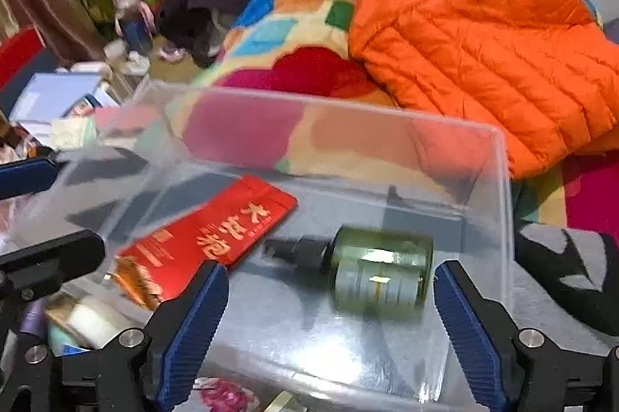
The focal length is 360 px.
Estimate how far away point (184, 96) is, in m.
0.246
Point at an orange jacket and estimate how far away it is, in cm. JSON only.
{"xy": [519, 57], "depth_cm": 39.3}
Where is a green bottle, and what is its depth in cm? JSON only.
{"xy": [375, 269], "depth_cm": 17.8}
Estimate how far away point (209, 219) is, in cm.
23.8
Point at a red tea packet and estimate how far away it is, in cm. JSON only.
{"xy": [155, 269], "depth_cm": 18.9}
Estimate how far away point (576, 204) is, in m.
0.379
